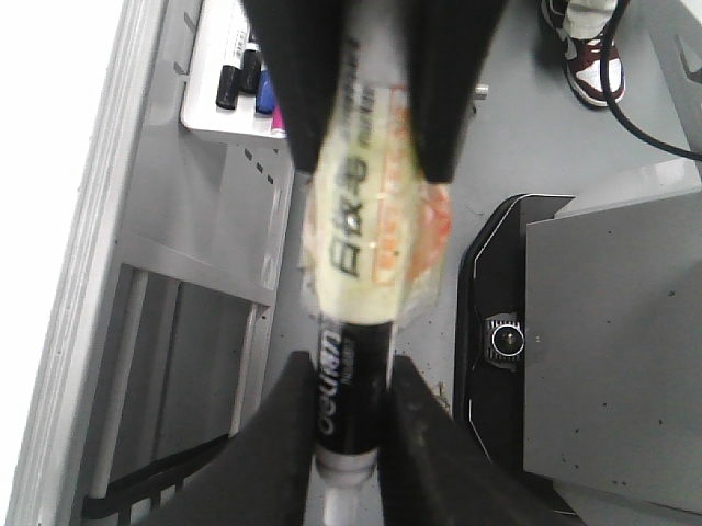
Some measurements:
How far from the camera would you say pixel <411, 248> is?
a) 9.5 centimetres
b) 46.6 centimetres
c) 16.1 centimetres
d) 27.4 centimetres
a) 9.5 centimetres
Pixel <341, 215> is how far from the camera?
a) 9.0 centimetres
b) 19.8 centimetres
a) 9.0 centimetres
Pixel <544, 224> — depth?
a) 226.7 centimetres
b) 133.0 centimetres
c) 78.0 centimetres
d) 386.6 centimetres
c) 78.0 centimetres
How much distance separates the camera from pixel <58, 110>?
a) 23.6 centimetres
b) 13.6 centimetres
a) 23.6 centimetres
